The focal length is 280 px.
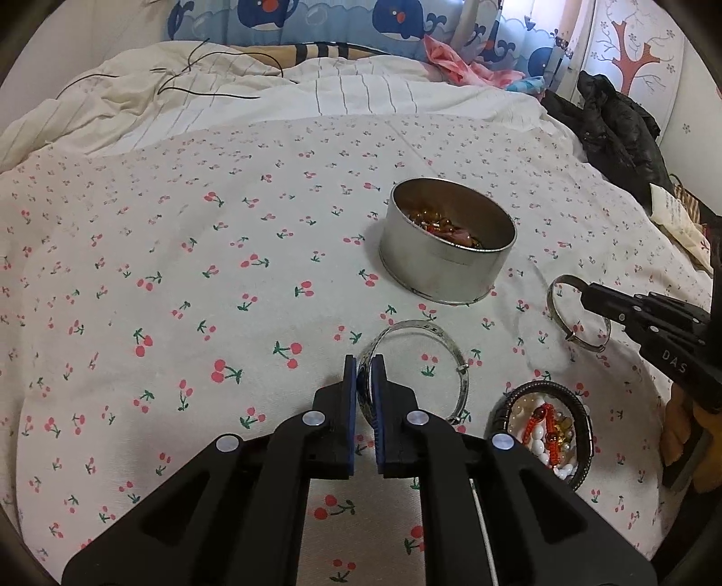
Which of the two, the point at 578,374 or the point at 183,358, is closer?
the point at 183,358

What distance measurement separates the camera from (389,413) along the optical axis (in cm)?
7.8

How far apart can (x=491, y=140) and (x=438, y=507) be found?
54.2 centimetres

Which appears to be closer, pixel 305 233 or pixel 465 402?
pixel 465 402

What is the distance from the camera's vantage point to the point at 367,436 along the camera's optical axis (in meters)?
0.122

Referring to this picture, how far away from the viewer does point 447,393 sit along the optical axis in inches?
5.53

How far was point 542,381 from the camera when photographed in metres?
0.143

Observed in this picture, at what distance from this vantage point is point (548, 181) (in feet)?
1.146

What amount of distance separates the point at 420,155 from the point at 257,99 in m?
0.347

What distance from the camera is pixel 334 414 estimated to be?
0.256 ft

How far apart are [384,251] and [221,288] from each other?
4.56 inches

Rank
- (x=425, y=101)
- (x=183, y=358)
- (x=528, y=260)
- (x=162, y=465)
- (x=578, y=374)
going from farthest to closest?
(x=425, y=101) → (x=528, y=260) → (x=578, y=374) → (x=183, y=358) → (x=162, y=465)

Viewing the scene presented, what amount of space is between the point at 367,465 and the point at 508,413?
8.4cm

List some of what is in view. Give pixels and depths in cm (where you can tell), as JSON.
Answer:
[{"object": "thinner silver bangle", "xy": [576, 318]}, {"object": "black cable", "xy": [215, 94]}, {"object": "cherry-print sheet", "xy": [180, 270], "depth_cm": 16.2}, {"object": "round metal tin", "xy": [446, 240]}, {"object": "large silver bangle", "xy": [417, 326]}]

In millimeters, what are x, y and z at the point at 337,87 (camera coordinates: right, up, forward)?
(-45, 436, 466)

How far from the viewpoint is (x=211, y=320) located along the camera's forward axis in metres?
0.146

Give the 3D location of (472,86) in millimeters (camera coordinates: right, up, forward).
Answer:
(330, 603, 590)

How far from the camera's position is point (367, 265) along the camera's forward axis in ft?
0.641
